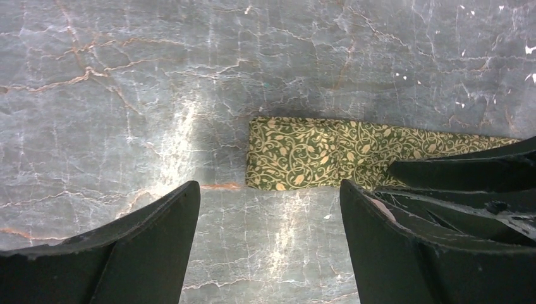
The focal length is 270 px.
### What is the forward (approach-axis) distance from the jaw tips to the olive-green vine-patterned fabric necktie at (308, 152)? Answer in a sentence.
The forward offset of the olive-green vine-patterned fabric necktie at (308, 152) from the gripper's fingertips along the approach axis is 3.4 cm.

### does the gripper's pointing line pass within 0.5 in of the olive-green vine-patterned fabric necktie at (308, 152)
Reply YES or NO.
NO.

